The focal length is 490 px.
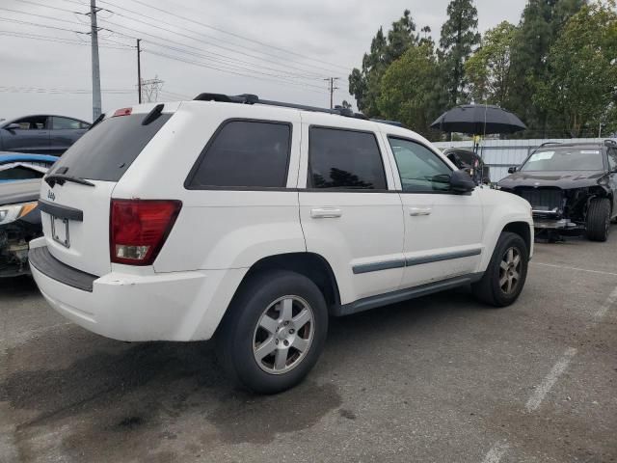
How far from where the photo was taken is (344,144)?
3.49 meters

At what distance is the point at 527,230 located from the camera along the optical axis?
5078 mm

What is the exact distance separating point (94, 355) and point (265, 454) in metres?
1.85

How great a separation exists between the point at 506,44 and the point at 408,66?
8451mm

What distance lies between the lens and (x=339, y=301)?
3.36 m

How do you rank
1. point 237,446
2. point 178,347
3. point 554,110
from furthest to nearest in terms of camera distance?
point 554,110
point 178,347
point 237,446

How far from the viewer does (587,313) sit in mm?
4836

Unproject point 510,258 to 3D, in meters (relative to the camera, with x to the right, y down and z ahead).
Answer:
(2.00, 0.26, 4.86)

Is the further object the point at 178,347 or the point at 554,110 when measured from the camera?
the point at 554,110

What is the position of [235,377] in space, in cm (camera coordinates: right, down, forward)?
(-43, 86, 290)

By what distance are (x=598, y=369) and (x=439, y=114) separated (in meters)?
41.6

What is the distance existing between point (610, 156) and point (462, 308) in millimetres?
7143

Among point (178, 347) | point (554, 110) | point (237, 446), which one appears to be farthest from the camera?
point (554, 110)

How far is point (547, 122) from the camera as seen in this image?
1427 inches

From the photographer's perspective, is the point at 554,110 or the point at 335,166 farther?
the point at 554,110

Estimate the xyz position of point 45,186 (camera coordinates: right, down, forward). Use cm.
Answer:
(-180, -31, 337)

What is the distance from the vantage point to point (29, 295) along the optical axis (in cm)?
524

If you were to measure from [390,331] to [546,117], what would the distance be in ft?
123

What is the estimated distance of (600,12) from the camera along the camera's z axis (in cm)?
3041

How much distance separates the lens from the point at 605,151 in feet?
32.0

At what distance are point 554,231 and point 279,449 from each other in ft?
26.1

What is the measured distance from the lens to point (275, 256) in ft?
9.76

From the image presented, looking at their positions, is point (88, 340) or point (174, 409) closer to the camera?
point (174, 409)
